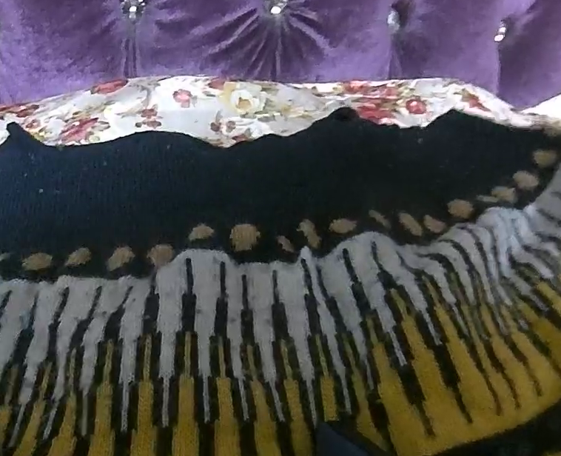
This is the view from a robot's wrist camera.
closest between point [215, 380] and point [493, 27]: point [215, 380]
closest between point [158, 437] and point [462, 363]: point [158, 437]
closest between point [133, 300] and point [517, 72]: point [133, 300]
